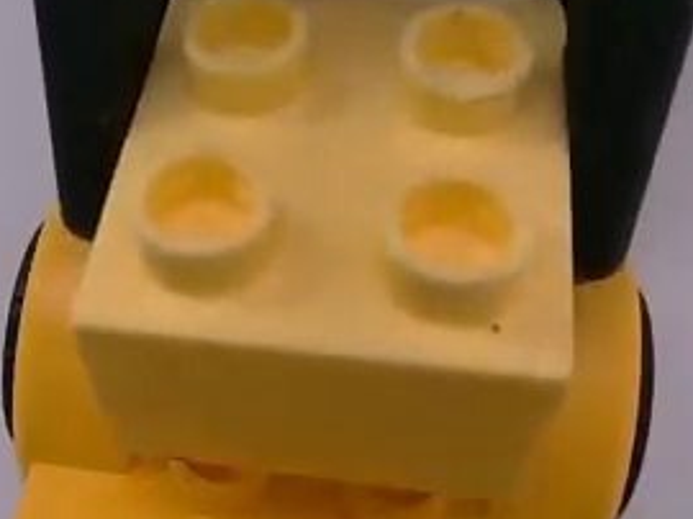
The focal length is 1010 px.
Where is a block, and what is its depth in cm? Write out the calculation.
Location: (324, 291)
Edges: (101, 221), (567, 252)
Apparent size = √((567 − 101)² + (252 − 221)²) = 467 px
Physical size ≈ 3.3 cm
Depth = focal length × physical size ÷ apparent size = 1010 × 3.3 ÷ 467 = 7.1 cm
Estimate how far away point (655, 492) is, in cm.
12.3
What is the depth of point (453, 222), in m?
0.071
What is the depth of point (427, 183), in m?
0.070
